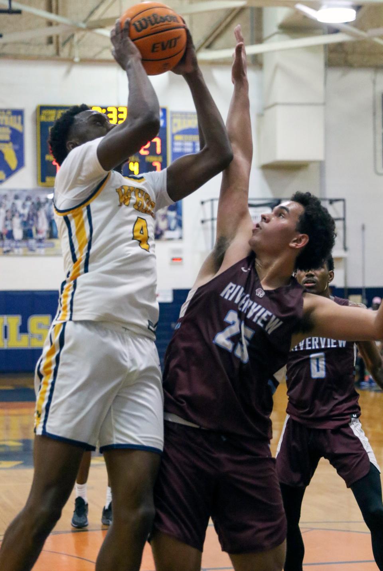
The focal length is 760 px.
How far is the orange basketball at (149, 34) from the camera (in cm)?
276.2
